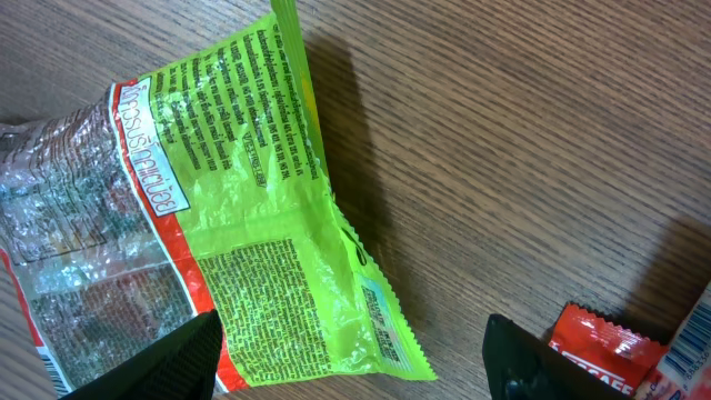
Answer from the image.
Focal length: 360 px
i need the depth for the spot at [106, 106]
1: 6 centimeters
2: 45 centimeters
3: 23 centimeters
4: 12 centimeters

4: 12 centimeters

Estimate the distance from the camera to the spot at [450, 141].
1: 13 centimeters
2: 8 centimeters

1: 13 centimeters

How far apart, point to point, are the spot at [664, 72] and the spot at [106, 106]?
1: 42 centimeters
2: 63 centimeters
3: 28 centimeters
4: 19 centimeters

4: 19 centimeters

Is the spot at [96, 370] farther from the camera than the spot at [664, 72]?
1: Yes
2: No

1: Yes

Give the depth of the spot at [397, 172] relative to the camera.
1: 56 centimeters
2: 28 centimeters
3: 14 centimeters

3: 14 centimeters

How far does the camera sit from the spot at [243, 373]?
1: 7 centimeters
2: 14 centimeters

2: 14 centimeters

